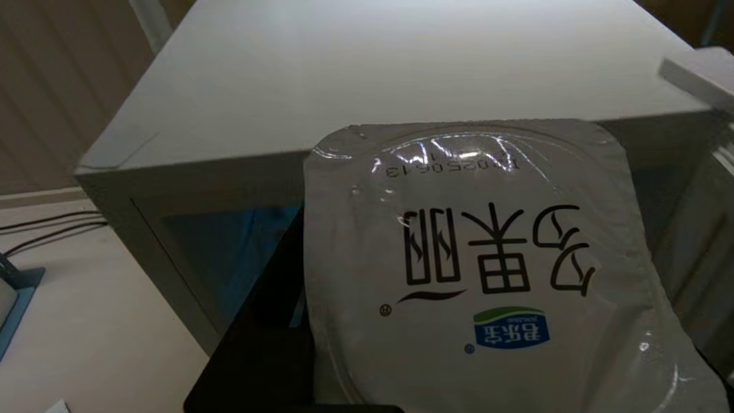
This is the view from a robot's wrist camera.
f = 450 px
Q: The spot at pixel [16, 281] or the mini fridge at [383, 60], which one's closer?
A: the mini fridge at [383, 60]
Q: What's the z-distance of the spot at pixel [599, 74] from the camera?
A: approx. 26.1 cm
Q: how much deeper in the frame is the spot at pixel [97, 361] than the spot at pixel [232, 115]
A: approx. 43.7 cm
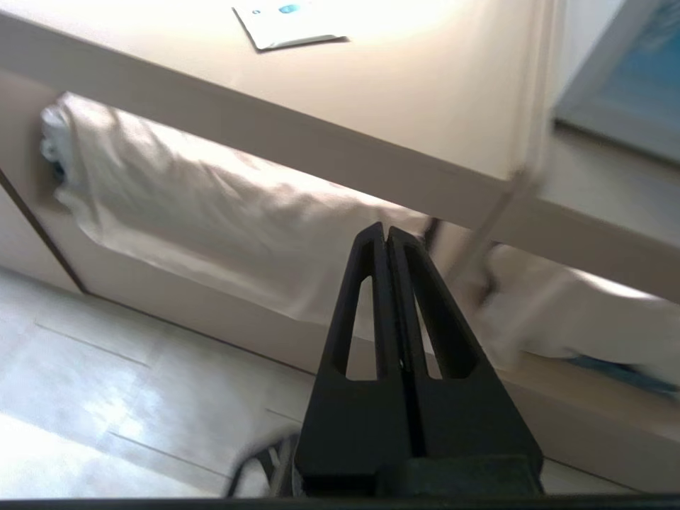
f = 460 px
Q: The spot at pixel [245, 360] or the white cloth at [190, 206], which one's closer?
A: the white cloth at [190, 206]
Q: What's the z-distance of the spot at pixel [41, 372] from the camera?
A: approx. 118.6 cm
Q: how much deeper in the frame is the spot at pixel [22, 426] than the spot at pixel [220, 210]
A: approx. 22.5 cm
